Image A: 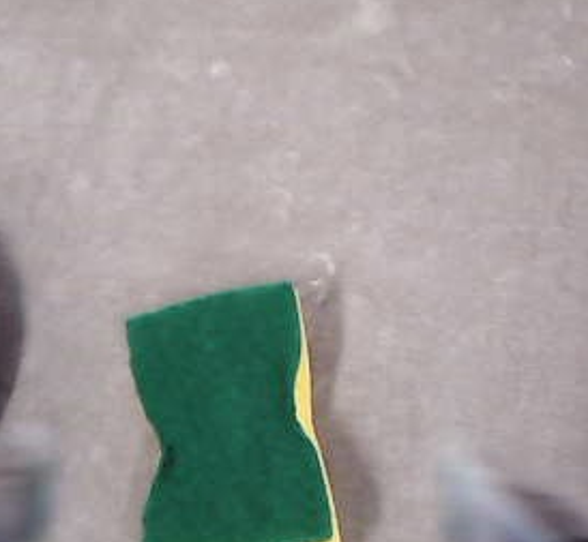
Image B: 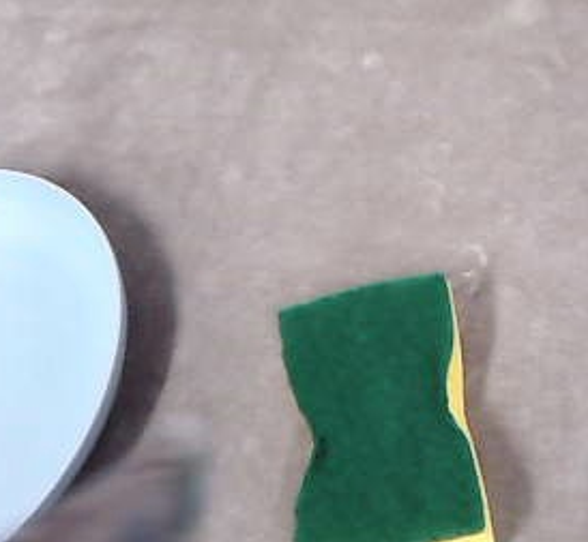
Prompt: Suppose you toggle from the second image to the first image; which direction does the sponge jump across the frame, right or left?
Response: left

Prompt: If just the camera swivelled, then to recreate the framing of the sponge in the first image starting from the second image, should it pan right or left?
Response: right

